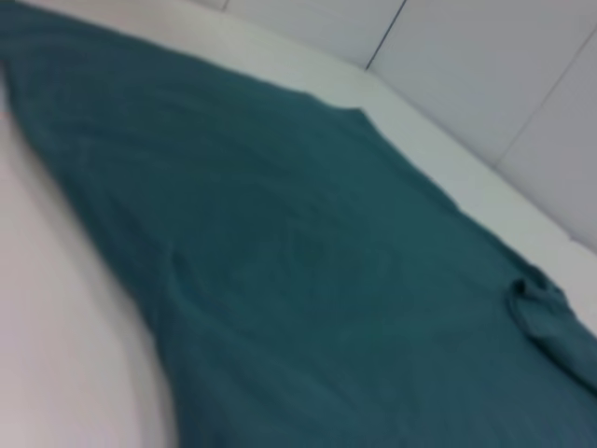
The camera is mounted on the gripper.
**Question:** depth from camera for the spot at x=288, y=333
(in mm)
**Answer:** Approx. 324 millimetres.

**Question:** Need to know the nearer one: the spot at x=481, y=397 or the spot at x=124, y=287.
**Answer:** The spot at x=124, y=287.

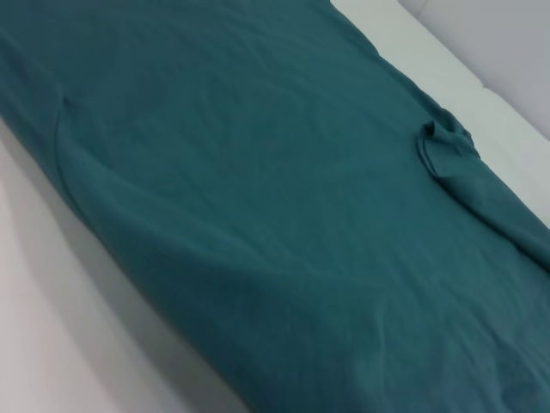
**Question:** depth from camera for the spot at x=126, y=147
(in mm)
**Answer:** Approx. 287 millimetres.

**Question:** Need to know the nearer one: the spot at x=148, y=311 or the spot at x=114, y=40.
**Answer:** The spot at x=148, y=311.

